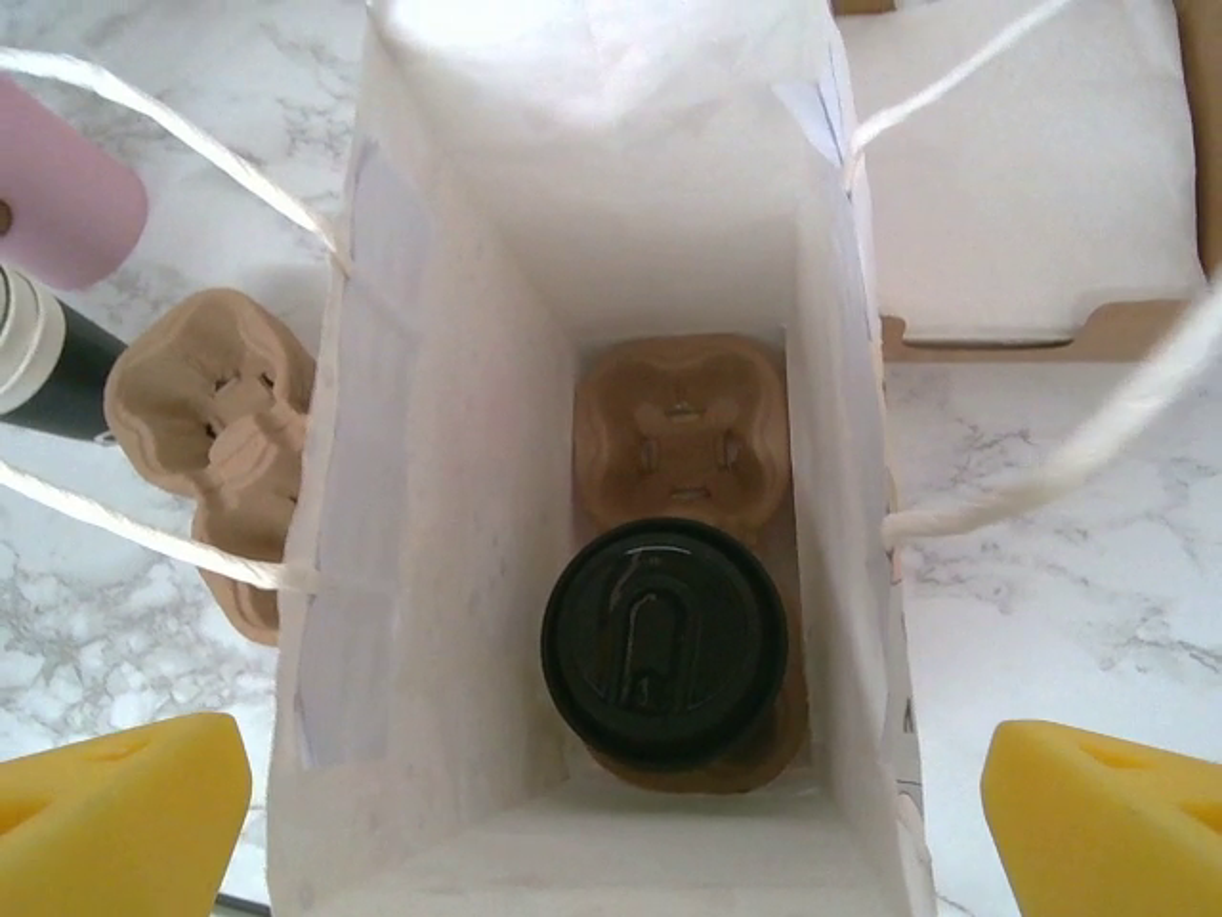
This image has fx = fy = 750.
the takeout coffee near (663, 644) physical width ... 3.4 inches.
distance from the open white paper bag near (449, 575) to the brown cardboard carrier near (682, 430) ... 8.1 inches.
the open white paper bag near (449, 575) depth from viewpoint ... 8.9 inches.
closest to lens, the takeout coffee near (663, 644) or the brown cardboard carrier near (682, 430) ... The takeout coffee.
